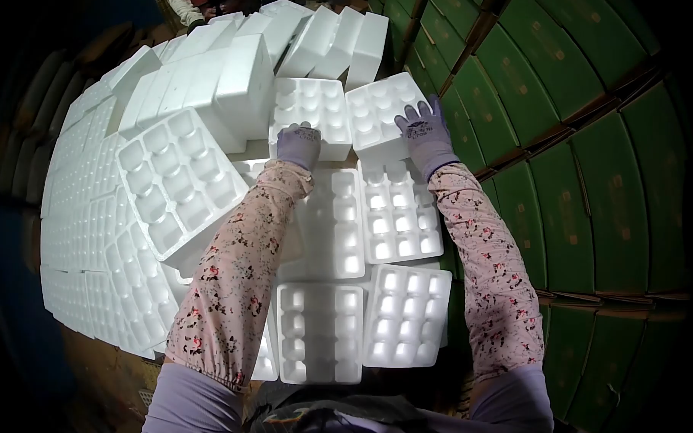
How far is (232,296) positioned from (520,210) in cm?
38.9

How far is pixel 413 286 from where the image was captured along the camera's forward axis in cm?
54.9

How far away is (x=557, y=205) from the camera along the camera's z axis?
0.212 meters

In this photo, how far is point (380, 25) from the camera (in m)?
0.490

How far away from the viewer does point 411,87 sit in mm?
491

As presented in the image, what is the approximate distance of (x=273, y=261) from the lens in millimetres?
257

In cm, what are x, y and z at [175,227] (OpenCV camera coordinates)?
(-28.4, 1.9, 31.4)

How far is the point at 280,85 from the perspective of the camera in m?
0.532

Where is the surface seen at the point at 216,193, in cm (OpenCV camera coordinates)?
(-21.6, -3.7, 34.7)

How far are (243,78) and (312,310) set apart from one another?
493 millimetres

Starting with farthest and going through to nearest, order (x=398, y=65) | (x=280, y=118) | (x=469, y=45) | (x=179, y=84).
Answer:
(x=398, y=65), (x=280, y=118), (x=179, y=84), (x=469, y=45)

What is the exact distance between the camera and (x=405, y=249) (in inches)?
20.92

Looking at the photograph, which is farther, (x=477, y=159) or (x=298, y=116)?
(x=298, y=116)

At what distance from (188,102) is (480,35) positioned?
1.802 ft

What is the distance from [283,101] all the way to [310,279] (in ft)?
1.418

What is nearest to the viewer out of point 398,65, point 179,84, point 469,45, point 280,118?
point 469,45

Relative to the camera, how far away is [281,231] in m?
0.284

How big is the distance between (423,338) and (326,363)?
23.0cm

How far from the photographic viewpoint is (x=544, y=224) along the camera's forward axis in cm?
23.7

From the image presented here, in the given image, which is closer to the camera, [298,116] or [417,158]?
[417,158]

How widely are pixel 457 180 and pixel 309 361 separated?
46.0 centimetres

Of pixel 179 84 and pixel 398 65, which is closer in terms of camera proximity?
pixel 179 84

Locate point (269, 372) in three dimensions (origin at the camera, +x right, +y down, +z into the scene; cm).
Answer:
(-18.0, 36.7, 43.9)
